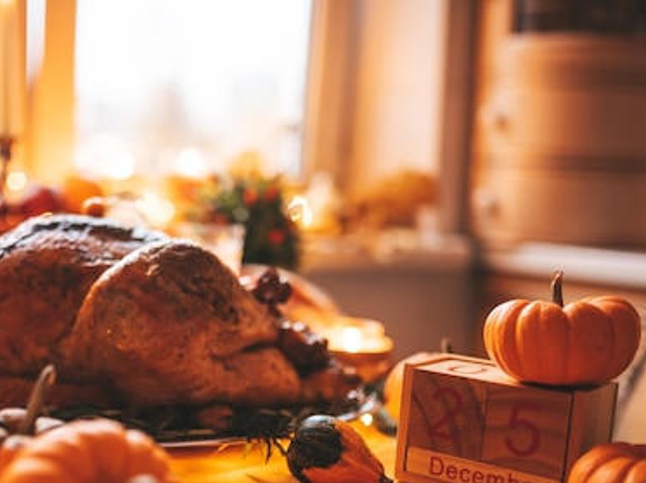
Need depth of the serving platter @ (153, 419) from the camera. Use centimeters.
119.3 cm
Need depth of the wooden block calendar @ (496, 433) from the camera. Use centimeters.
111.5 cm
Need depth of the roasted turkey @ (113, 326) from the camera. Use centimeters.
116.7 cm
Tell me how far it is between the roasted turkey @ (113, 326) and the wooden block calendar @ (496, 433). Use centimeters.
27.0 cm
